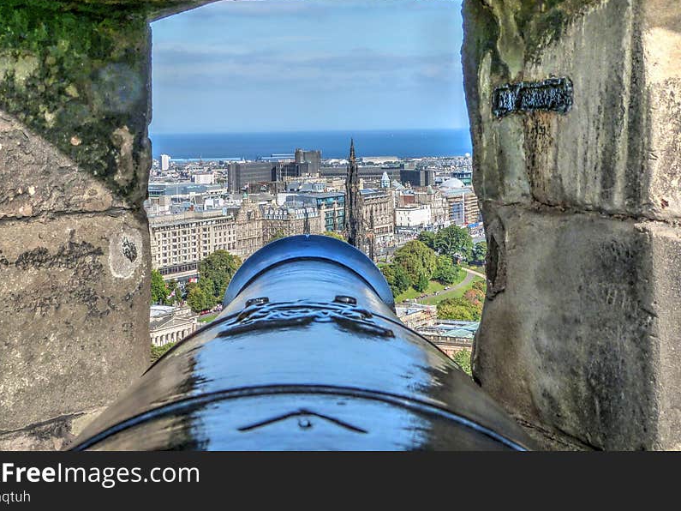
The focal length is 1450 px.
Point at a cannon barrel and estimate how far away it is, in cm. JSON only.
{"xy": [306, 369], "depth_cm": 155.4}
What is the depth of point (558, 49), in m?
1.636
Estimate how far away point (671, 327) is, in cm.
161.1
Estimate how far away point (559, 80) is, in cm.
163.6
